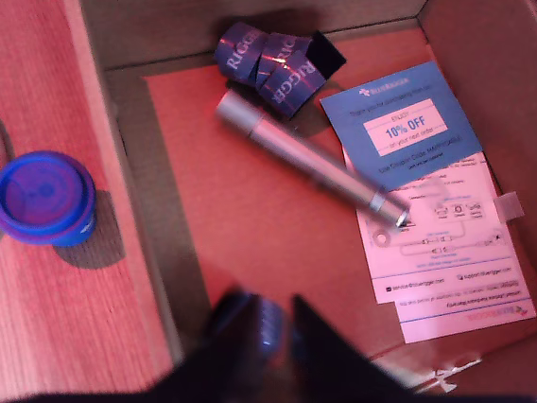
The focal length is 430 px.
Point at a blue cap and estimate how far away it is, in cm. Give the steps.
Position in the image: (43, 192)
Endpoints: (40, 243), (44, 152)
Size in pixels = sqrt((44 - 40)^2 + (243 - 152)^2) = 91 px
Physical size ≈ 3.6 cm
Distance from the camera = focal length * physical size / size in pixels = 430 * 3.6 / 91 = 17.0 cm
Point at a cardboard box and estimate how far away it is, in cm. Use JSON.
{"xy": [232, 216], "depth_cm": 22.2}
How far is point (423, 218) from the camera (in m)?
0.24
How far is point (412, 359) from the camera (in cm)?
21.8
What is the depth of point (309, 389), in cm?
9.6
